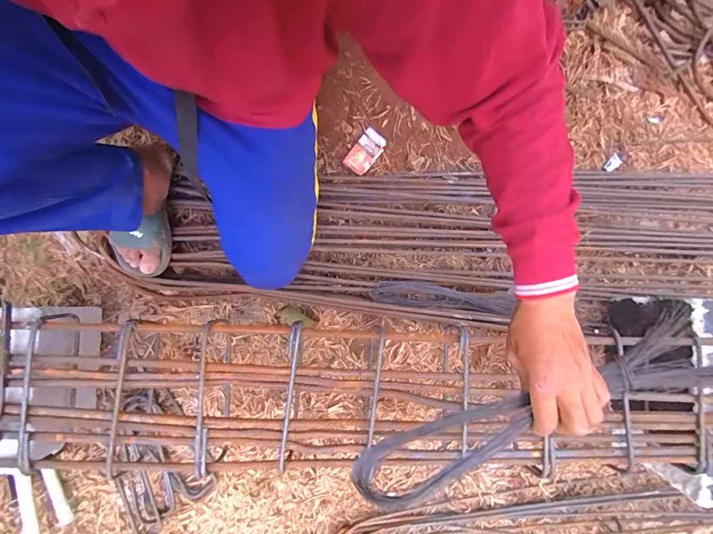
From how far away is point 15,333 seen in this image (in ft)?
1.80

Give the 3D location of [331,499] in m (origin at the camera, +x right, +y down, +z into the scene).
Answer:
(-0.052, 0.487, 0.723)

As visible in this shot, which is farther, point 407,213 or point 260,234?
point 407,213

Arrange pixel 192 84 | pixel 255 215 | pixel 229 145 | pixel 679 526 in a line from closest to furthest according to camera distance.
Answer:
pixel 192 84 < pixel 229 145 < pixel 255 215 < pixel 679 526

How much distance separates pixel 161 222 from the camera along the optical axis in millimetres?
695

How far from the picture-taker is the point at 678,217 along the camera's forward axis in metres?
0.92

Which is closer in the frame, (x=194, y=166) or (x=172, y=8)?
(x=172, y=8)

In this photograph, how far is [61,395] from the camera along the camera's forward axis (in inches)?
24.91

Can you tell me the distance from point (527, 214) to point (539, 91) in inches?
4.47

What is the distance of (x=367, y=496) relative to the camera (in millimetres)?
411

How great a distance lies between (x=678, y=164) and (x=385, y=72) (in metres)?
1.11

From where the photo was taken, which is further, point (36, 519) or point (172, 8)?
point (36, 519)

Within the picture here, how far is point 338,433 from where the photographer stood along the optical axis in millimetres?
558

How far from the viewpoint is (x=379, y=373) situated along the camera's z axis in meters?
0.56

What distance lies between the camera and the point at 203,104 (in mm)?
444

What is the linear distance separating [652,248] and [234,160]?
39.99 inches

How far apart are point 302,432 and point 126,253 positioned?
478 mm

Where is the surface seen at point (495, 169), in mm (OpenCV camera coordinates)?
(145, -102, 360)

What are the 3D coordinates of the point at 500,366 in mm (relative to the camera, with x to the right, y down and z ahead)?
(334, 231, 798)

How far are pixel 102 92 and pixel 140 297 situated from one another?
514 millimetres

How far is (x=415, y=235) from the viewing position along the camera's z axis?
85.1 cm

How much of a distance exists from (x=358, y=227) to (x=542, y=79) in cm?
54.7

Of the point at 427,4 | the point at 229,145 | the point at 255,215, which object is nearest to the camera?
the point at 427,4
